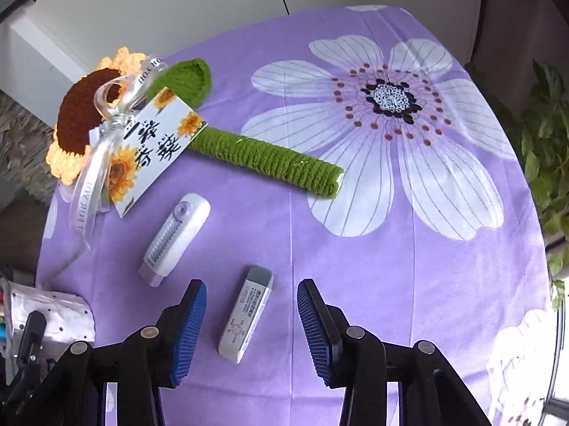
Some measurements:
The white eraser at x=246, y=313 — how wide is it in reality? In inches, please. roughly 0.7in
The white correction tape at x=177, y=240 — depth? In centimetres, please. The depth is 17.4cm.
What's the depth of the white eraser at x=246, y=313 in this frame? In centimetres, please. 14.2cm or so.
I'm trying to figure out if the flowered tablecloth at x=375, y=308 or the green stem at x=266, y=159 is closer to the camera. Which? The flowered tablecloth is closer.
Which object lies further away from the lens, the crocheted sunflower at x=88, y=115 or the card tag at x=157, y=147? That would be the crocheted sunflower.
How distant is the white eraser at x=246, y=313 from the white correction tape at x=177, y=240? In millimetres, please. That's roughly 73mm.
